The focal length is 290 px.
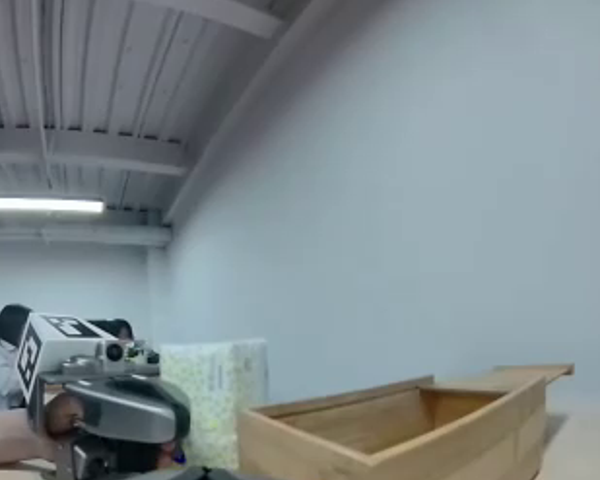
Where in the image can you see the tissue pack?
(220, 379)

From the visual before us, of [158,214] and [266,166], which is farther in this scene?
[158,214]

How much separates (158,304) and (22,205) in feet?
4.79

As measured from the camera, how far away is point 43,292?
191.8cm

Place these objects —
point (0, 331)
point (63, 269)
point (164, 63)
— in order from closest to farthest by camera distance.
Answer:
1. point (0, 331)
2. point (164, 63)
3. point (63, 269)

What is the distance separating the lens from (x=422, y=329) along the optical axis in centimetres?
87.8

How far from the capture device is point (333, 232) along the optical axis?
117.3cm

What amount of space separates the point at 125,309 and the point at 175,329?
1.935 feet

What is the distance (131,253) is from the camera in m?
2.57

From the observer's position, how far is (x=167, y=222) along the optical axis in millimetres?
2529

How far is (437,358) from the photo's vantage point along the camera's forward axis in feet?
2.72

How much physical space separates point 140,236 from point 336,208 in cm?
194.1

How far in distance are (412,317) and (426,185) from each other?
0.40 metres

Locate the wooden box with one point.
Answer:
[418, 432]

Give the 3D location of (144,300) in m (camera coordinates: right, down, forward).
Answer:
(-1.469, 0.529, 2.502)

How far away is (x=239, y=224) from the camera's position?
65.14 inches

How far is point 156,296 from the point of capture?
2481mm

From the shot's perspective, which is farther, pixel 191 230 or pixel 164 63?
pixel 191 230

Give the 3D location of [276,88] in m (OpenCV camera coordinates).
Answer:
(-0.085, -0.763, 1.501)
